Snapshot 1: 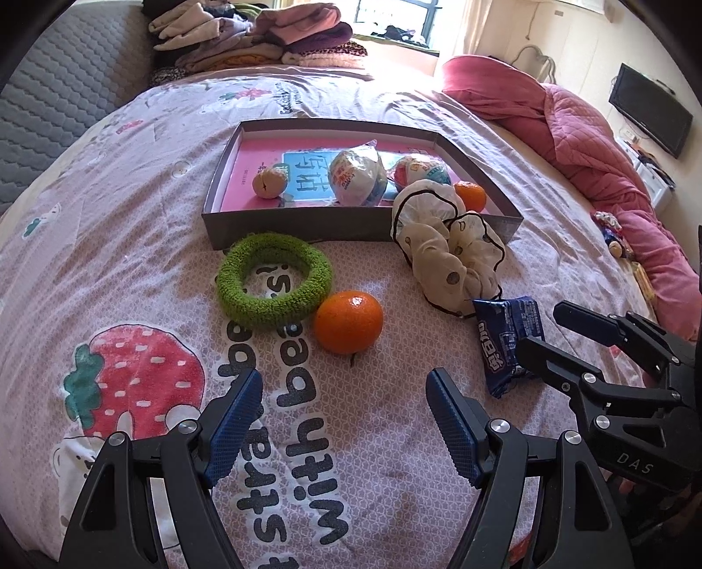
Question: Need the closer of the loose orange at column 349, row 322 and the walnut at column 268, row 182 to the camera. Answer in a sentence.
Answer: The loose orange is closest.

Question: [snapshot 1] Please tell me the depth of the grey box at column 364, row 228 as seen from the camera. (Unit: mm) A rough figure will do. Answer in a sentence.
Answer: I'd say 207 millimetres.

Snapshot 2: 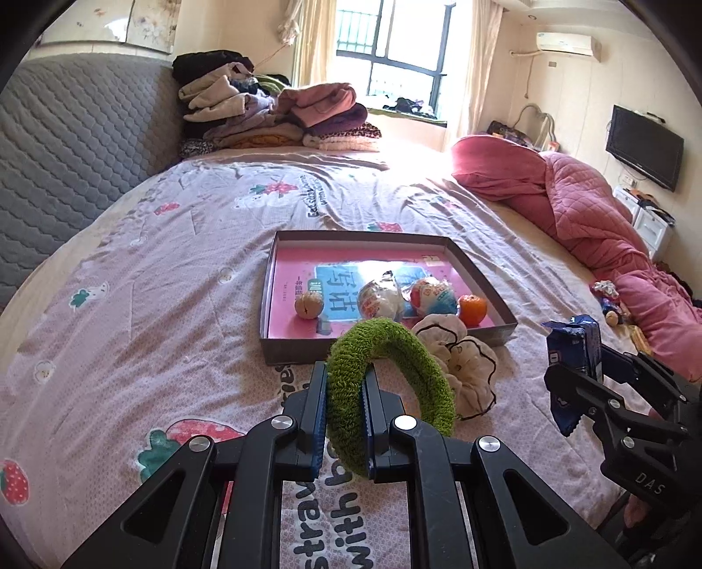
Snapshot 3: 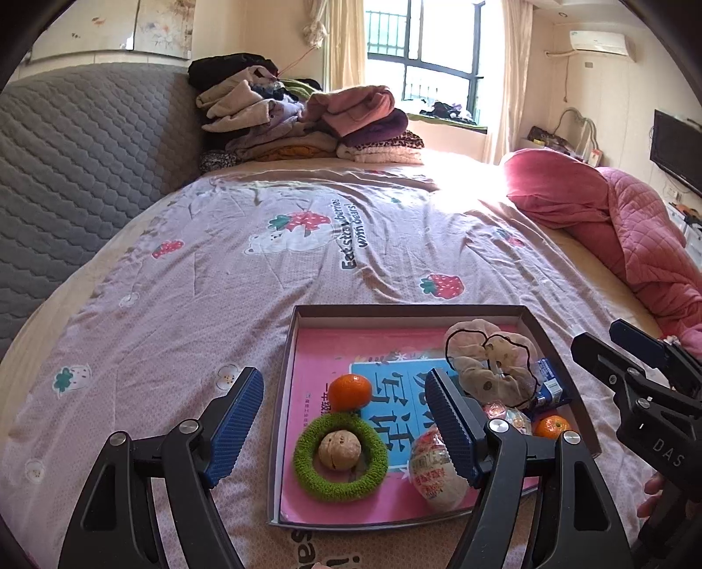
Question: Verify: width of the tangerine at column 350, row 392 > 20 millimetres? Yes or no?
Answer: yes

